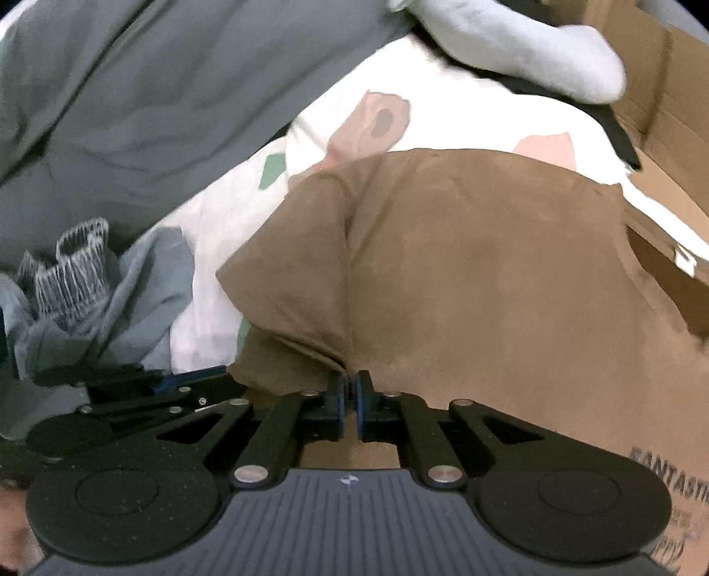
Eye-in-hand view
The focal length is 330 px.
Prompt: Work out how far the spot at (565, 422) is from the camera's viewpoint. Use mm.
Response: The depth is 164 millimetres.

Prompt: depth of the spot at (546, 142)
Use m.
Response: Its depth is about 0.223 metres.

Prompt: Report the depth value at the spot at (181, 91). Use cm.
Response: Roughly 23.3 centimetres from the viewpoint.

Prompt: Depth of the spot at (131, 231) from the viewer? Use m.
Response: Roughly 0.303 metres from the viewpoint.

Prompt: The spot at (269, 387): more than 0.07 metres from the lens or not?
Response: yep

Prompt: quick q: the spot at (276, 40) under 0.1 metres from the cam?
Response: nope

